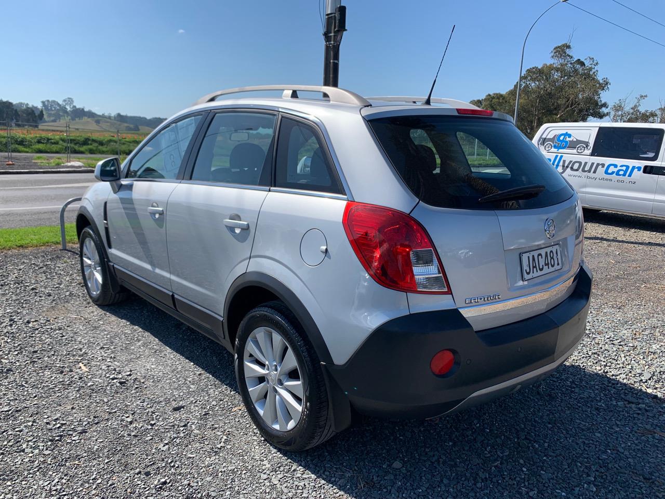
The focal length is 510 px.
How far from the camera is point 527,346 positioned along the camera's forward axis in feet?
7.68

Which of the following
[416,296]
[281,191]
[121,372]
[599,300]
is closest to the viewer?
[416,296]

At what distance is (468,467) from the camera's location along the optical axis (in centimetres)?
256

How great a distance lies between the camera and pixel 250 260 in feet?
8.79

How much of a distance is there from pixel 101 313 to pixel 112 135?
36.2 m

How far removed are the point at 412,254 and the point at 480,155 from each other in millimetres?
992

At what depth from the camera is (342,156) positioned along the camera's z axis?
2.38 metres

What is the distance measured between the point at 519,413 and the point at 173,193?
101 inches

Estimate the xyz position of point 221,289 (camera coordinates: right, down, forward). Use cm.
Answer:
(-64, 23, 296)

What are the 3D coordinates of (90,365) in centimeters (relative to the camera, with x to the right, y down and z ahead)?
(-168, 80, 356)

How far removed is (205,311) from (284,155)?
3.65 feet

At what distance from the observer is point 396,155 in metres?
2.29

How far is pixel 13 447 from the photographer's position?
2637 mm

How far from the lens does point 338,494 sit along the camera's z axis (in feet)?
7.77

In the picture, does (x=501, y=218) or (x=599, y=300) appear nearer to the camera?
(x=501, y=218)

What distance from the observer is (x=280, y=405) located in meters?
2.60

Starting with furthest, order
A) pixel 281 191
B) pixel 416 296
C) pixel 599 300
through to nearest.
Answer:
pixel 599 300
pixel 281 191
pixel 416 296

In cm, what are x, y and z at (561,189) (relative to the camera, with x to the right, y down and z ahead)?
(126, -33, 282)

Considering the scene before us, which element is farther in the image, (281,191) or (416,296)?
(281,191)

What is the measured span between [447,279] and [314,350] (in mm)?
682

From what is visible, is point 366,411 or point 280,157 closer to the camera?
point 366,411

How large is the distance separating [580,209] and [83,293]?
4.49 metres

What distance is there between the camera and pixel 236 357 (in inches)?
113
